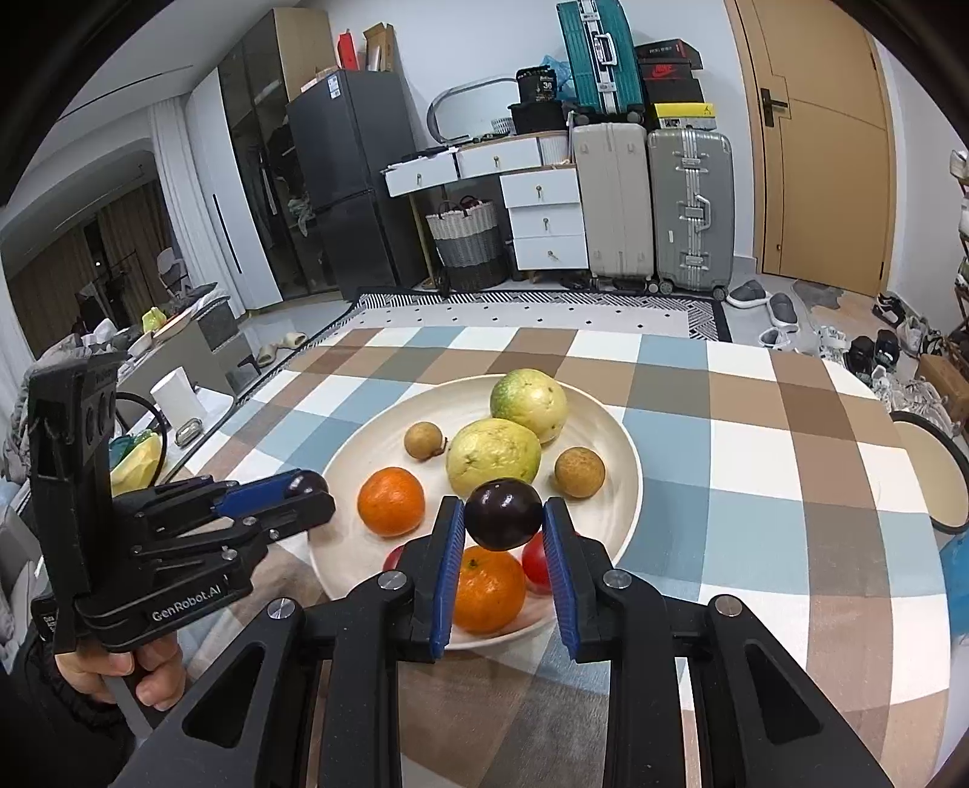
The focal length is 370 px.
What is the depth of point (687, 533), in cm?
18.4
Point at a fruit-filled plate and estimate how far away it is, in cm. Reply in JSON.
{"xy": [348, 554], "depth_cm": 20.3}
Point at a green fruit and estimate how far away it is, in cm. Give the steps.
Position in the image: (486, 450)
Edge pixels: (446, 465), (539, 443)
Span in the image = √((539 − 446)² + (465 − 443)²) = 96 px
Actual span ≈ 5.3 cm
Distance from the camera = focal length × actual span / span in the image = 370 × 5.3 / 96 = 20.4 cm
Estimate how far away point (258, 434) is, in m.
0.35
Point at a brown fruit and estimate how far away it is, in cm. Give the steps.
Position in the image: (580, 469)
Edge pixels: (561, 454), (597, 490)
Span in the image = √((597 − 561)² + (490 − 454)²) = 51 px
Actual span ≈ 3.0 cm
Distance from the camera = focal length × actual span / span in the image = 370 × 3.0 / 51 = 21.8 cm
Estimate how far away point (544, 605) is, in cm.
16.4
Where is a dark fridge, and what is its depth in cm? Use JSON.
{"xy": [351, 126], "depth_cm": 143.8}
